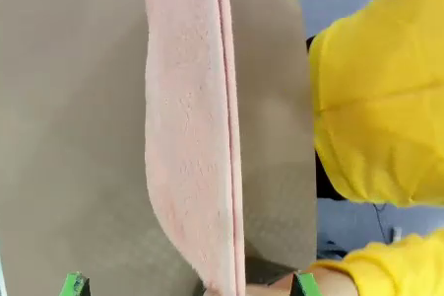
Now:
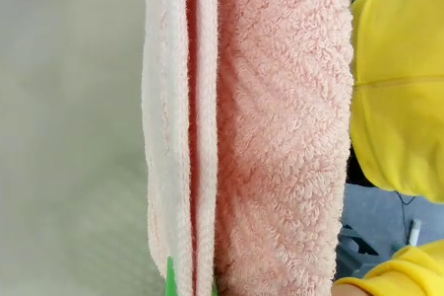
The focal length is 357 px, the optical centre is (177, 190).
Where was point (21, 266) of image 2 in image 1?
[37, 287]
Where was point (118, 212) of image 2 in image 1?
[122, 231]
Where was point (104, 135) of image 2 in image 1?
[106, 165]
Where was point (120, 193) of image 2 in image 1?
[123, 214]
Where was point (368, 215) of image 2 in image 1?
[349, 230]
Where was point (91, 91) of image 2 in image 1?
[91, 128]
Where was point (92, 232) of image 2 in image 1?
[100, 250]
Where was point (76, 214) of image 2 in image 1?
[85, 235]
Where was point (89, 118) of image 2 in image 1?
[91, 151]
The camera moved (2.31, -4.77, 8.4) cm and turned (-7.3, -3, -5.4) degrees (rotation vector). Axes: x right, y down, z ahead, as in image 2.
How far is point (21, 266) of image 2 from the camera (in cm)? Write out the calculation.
Same point in image 1: (37, 287)
Lens distortion: too large to triangulate
Depth by eye ≈ 51.9 cm
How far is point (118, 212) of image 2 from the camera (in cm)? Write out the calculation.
Same point in image 1: (122, 231)
Lens distortion: small
Without the rotation = (122, 231) rotated by (7.3, 3, 5.4) degrees = (140, 181)
Shift in y = 181 − 212 = -31 px
Pixels from centre = 181 − 190 = -9 px
Depth = (focal length × move down − pixels from centre × move ahead) ÷ shift = (357 × (-4.77) − (-9) × 8.4) ÷ (-31) = (-1702.89 − (-75.6)) ÷ (-31) = -1627.29 ÷ (-31) = 52.5 cm
